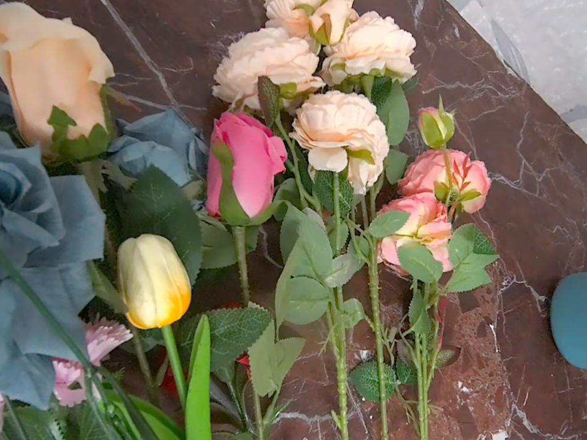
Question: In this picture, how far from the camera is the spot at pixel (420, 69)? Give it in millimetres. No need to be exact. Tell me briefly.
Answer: The spot at pixel (420, 69) lies at roughly 411 millimetres from the camera.

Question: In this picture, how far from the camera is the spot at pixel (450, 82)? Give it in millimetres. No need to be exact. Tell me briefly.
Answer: The spot at pixel (450, 82) lies at roughly 425 millimetres from the camera.

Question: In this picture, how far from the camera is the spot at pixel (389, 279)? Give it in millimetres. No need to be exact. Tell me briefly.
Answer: The spot at pixel (389, 279) lies at roughly 348 millimetres from the camera.

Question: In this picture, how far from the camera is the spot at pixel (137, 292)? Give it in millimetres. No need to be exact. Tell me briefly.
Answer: The spot at pixel (137, 292) lies at roughly 195 millimetres from the camera.

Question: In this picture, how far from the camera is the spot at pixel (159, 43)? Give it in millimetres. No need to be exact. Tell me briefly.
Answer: The spot at pixel (159, 43) lies at roughly 312 millimetres from the camera.

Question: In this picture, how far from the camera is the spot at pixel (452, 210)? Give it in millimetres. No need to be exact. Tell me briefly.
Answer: The spot at pixel (452, 210) lies at roughly 335 millimetres from the camera.

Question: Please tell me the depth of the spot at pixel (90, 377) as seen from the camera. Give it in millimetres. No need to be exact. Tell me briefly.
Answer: The spot at pixel (90, 377) is at a depth of 153 millimetres.

